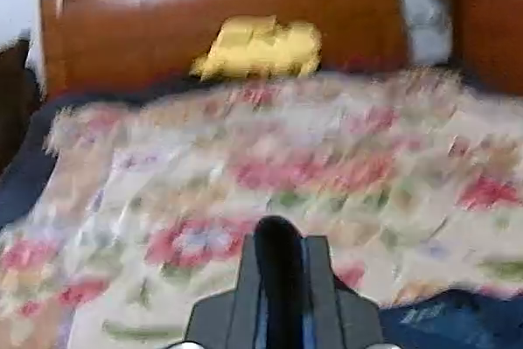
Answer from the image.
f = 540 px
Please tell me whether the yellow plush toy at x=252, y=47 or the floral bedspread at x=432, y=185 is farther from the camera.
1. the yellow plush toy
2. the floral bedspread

1.

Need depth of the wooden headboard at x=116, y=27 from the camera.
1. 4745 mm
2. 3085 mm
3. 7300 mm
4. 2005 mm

4.

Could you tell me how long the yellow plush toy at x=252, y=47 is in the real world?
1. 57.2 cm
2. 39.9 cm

2.

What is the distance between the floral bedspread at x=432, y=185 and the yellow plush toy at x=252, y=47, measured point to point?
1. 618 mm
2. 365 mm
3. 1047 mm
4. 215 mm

3.

